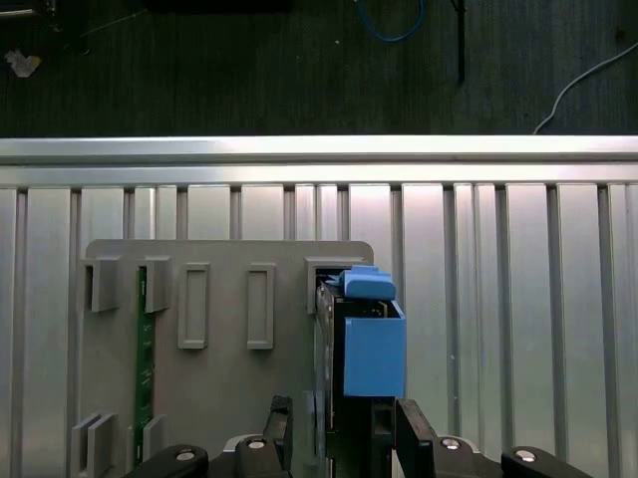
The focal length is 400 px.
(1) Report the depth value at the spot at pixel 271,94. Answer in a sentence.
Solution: The camera sees the spot at pixel 271,94 at a depth of 112.4 centimetres.
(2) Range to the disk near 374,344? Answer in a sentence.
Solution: The estimated depth of the disk near 374,344 from the camera is 13.1 centimetres.
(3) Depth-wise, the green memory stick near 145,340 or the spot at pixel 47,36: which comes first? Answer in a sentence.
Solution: Between the green memory stick near 145,340 and the spot at pixel 47,36, the one that comes first in depth is the green memory stick near 145,340.
